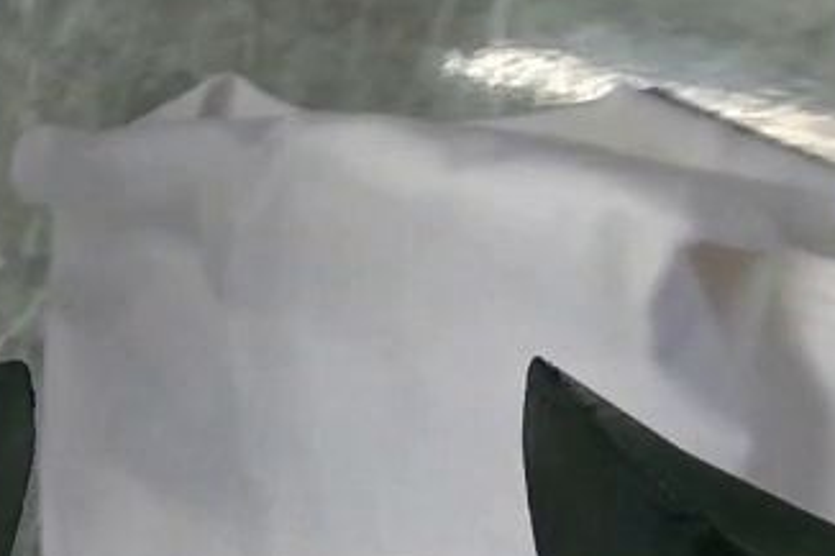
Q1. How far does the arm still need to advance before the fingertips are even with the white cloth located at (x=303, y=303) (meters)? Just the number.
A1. 0.105

